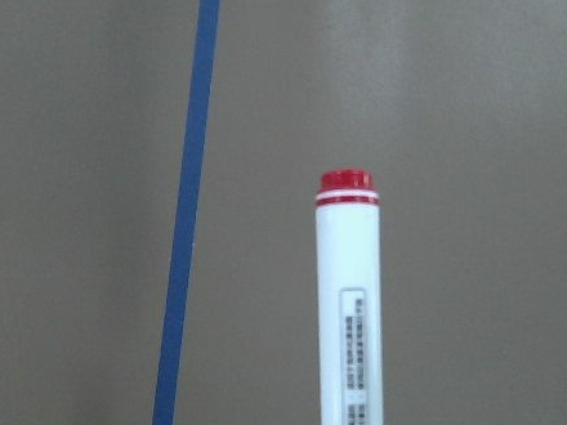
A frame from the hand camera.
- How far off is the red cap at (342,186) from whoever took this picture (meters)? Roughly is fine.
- 0.14 meters from the camera.
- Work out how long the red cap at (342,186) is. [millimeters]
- Estimated 12 millimeters.
